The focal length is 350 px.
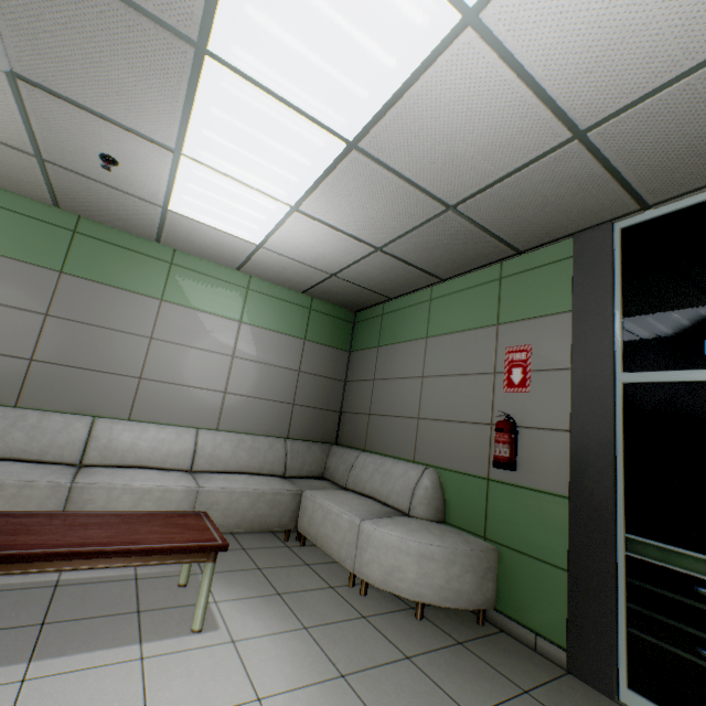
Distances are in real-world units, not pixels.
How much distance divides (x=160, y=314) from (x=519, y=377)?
13.6 ft

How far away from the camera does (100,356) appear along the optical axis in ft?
13.2

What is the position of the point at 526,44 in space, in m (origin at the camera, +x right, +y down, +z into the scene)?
(0.83, -1.48, 1.69)

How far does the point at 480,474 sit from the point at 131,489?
129 inches

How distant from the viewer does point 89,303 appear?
13.2 feet

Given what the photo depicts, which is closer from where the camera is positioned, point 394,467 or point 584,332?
point 584,332

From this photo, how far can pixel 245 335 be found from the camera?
4.94 m

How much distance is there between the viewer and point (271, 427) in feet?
16.5

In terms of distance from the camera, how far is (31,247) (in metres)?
3.78

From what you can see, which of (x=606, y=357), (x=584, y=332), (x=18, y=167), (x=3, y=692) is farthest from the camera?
(x=18, y=167)

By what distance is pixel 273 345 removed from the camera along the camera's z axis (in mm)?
5141

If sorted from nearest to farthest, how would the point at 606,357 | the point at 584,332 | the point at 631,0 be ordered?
the point at 631,0, the point at 606,357, the point at 584,332

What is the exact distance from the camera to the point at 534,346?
10.4 feet

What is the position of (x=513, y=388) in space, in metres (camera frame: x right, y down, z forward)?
(1.48, 0.33, 3.25)

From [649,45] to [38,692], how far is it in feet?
13.5

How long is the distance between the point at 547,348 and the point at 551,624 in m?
2.10

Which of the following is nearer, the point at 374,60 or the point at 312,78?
the point at 374,60

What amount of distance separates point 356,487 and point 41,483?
306cm

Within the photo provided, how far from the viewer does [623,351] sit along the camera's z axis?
262 centimetres

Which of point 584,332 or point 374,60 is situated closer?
point 374,60

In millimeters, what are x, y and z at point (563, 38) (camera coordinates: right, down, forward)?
(980, -1469, 1646)

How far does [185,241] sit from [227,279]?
0.76m

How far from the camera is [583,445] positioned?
264cm
